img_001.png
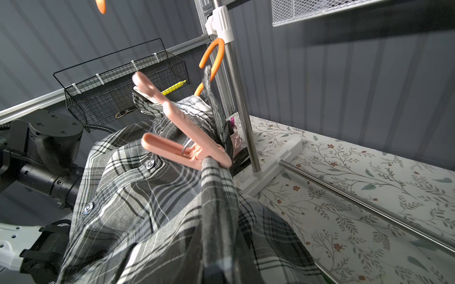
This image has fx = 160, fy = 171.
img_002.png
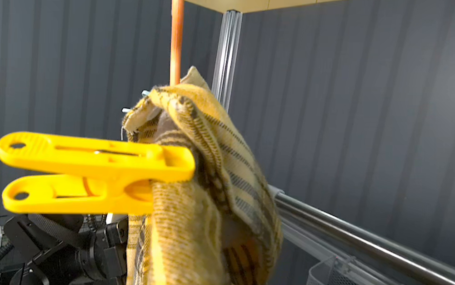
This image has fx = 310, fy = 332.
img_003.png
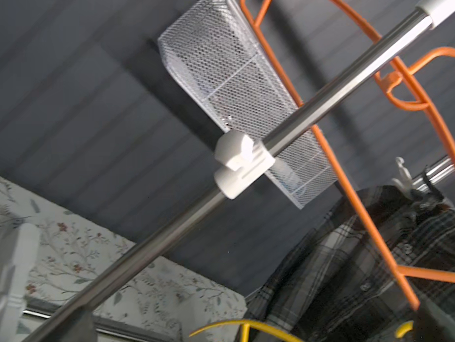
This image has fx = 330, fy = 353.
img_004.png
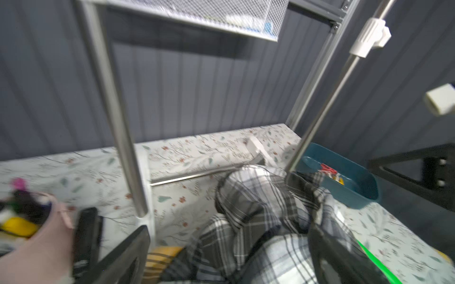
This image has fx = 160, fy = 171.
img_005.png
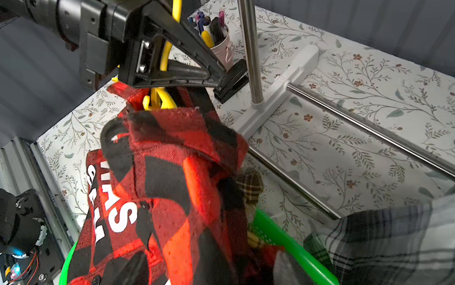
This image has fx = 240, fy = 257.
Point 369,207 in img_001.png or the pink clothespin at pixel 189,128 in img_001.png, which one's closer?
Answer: the pink clothespin at pixel 189,128 in img_001.png
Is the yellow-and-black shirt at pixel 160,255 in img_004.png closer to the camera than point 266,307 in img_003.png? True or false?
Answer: true
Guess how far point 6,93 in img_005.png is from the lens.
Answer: 56.3 cm
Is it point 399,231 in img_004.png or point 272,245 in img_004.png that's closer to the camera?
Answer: point 272,245 in img_004.png
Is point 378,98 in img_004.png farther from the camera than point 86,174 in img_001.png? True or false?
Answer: true
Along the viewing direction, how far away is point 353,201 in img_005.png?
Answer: 39.9 cm
